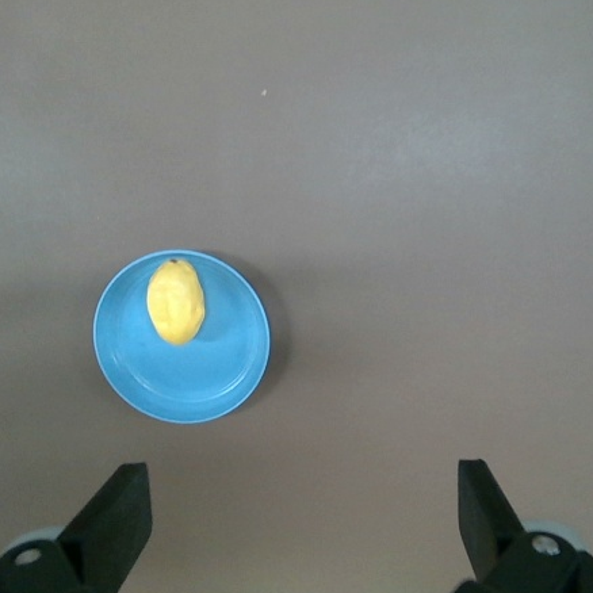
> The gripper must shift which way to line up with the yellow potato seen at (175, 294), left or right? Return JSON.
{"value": "left"}
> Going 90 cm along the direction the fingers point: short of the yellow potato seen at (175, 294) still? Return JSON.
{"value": false}
